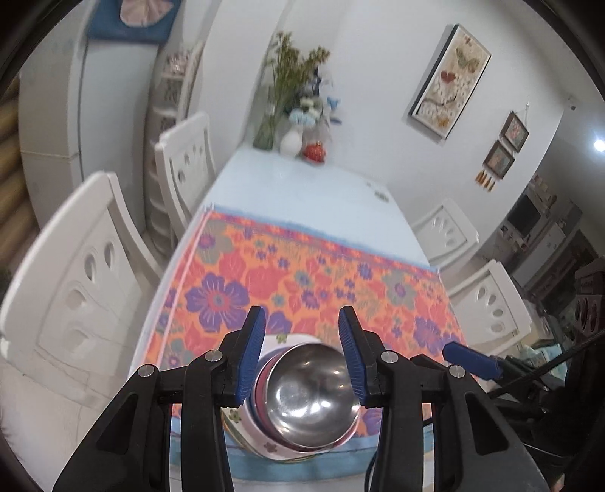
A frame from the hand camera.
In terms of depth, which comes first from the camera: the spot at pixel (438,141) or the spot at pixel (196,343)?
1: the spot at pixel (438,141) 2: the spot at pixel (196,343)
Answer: 2
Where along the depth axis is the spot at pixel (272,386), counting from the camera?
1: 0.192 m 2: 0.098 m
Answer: 1
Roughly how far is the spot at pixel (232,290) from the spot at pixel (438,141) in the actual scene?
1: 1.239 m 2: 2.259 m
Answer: 1
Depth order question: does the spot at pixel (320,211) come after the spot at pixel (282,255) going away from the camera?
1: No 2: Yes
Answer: 2
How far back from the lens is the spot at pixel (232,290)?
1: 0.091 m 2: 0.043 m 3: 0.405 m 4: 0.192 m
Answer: 3
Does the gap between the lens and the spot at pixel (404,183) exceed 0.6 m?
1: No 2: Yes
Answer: 2
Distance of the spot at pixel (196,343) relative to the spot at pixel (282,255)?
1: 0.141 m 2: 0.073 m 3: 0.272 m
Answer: 3
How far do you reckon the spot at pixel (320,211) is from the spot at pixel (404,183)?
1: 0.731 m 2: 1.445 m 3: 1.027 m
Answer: 1
